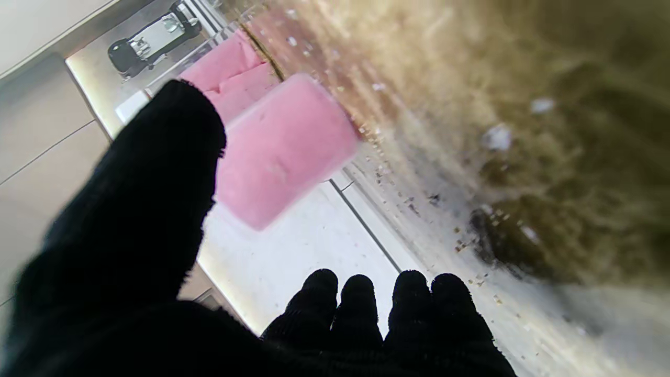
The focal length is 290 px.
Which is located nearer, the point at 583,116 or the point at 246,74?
the point at 583,116

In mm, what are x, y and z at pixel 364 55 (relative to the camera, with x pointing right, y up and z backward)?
(8, 41, -86)

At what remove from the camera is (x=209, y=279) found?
60.2 cm

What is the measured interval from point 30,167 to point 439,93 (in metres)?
0.896

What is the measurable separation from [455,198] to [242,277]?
585mm

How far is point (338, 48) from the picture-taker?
9.9 centimetres

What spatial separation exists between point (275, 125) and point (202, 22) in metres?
0.713

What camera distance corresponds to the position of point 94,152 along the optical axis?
2.082 ft

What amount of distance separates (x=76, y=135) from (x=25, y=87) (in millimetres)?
182

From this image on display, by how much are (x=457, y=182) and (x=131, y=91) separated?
2.634 feet

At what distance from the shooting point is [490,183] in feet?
0.244

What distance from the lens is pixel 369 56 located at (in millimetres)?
83

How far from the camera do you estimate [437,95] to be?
0.220ft

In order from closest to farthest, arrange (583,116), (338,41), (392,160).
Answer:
(583,116) → (338,41) → (392,160)

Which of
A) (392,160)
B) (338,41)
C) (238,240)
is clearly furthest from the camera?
(238,240)

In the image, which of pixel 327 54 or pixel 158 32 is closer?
pixel 327 54

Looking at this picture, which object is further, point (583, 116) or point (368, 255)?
point (368, 255)

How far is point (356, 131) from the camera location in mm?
154

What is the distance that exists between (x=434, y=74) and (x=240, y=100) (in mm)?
239

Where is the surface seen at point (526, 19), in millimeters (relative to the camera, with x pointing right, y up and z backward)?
(25, 23, -37)

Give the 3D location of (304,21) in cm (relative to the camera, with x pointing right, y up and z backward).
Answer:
(-1.3, 6.5, -10.9)

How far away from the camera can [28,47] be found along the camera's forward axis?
2.172ft

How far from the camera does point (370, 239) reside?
641mm
